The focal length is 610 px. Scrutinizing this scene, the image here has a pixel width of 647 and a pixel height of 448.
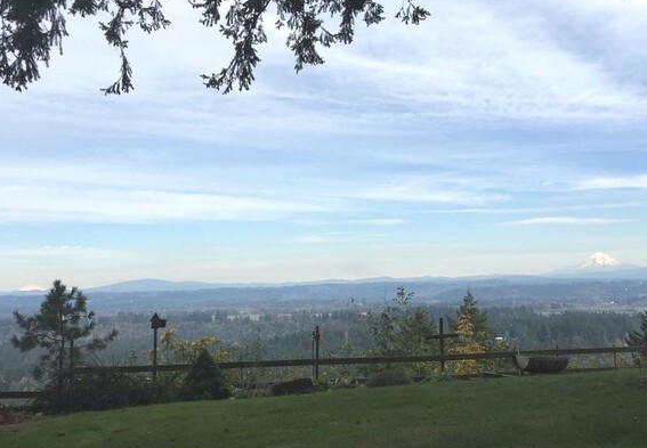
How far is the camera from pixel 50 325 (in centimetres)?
1402

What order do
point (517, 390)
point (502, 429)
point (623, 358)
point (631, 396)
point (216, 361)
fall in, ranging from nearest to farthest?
1. point (502, 429)
2. point (631, 396)
3. point (517, 390)
4. point (216, 361)
5. point (623, 358)

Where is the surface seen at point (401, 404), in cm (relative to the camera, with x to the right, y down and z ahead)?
(137, 318, 1079)

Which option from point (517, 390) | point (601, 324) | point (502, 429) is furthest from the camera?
point (601, 324)

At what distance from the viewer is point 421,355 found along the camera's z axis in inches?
710

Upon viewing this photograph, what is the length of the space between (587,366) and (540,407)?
11.1m

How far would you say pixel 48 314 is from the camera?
551 inches

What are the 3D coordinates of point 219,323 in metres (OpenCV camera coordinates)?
(-9.45, 9.04, 55.98)

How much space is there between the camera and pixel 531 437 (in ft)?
23.9

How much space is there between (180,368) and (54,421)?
361 cm

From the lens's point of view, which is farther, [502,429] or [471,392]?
[471,392]

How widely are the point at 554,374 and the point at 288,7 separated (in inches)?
455

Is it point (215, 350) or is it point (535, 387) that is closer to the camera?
point (535, 387)

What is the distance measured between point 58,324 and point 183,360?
381 cm

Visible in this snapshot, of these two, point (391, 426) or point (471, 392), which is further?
point (471, 392)

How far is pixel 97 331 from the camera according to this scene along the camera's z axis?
17473 millimetres

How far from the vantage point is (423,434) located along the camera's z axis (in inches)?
309

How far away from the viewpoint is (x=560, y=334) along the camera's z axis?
61568 millimetres

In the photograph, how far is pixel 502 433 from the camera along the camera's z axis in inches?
297

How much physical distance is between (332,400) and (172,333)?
7349mm

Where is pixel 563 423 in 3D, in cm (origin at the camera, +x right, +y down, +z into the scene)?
(313, 261, 794)

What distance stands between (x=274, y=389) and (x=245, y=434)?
17.5ft

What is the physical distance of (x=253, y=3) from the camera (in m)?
7.15
